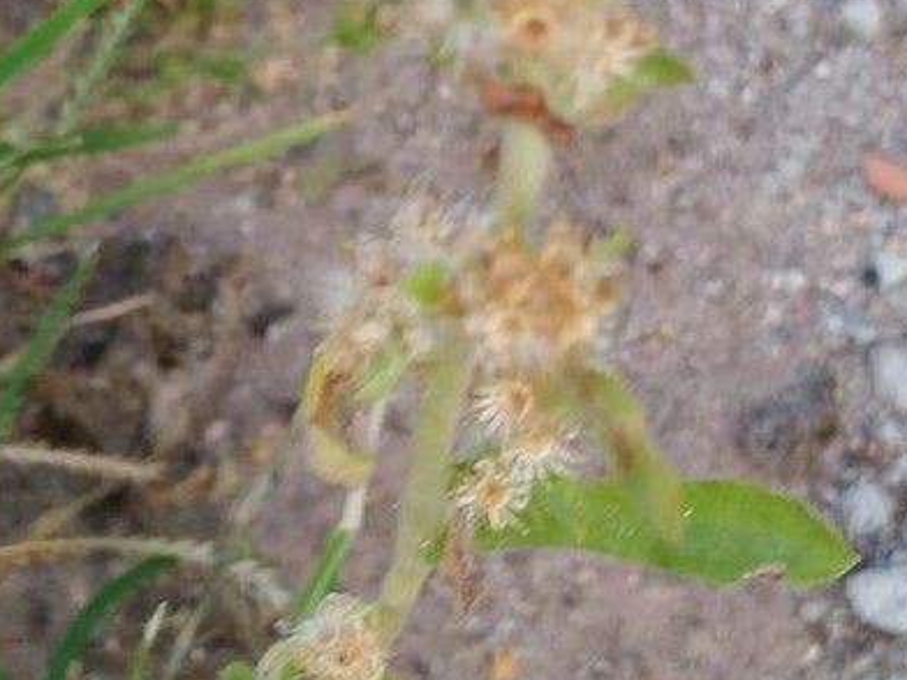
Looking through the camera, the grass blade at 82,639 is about 329 millimeters away.
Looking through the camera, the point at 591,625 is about 357 millimeters away.
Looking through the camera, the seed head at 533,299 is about 244 millimeters away.
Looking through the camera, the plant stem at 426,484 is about 269 millimeters away.
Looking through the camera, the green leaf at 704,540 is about 274 millimeters away.
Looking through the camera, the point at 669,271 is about 376 millimeters away.
